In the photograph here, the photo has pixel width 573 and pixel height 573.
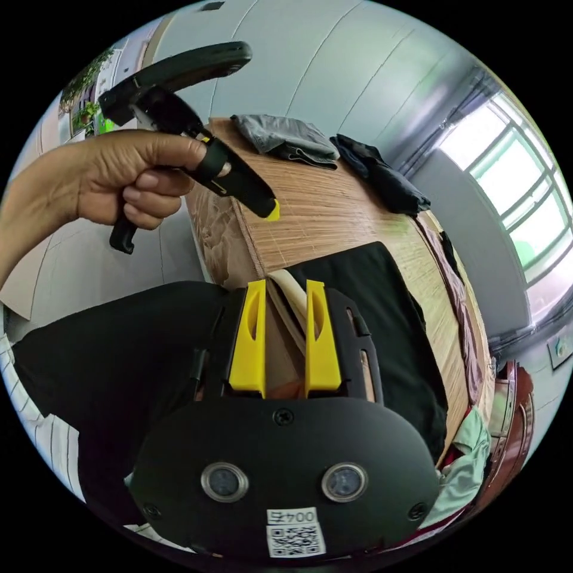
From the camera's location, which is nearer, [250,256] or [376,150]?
[250,256]

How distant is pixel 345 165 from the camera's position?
593 millimetres

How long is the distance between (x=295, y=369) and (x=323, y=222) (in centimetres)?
29.2

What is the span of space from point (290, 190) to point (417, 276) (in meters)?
0.457

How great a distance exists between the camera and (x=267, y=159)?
1.251ft

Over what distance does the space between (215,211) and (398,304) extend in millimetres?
427

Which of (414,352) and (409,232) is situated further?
(409,232)

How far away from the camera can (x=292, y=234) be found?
0.290 m

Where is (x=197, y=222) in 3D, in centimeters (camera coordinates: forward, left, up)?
(35.7, 21.6, 16.4)

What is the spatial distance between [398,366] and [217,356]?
321 mm

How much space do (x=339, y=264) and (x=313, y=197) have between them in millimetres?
203

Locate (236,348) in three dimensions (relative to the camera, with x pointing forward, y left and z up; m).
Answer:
(0.073, 0.023, -0.028)

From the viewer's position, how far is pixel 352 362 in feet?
0.217

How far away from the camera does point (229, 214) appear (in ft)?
0.915

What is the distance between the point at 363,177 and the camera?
0.600 m

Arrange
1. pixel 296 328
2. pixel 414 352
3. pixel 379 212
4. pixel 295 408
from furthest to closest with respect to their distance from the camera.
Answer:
pixel 379 212, pixel 414 352, pixel 296 328, pixel 295 408

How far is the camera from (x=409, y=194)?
0.468m

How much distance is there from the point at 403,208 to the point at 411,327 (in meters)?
0.495

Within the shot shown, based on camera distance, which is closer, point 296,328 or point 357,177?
point 296,328

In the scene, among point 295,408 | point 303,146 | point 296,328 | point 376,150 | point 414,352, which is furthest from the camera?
point 376,150

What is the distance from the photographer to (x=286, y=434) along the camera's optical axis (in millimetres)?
40

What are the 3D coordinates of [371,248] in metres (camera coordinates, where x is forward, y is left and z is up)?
(0.325, -0.184, 0.088)

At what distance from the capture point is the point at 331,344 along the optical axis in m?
0.074
